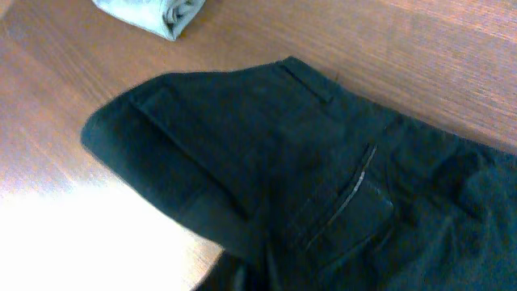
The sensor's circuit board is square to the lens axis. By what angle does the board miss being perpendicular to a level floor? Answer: 69°
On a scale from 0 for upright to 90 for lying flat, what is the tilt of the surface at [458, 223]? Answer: 87°
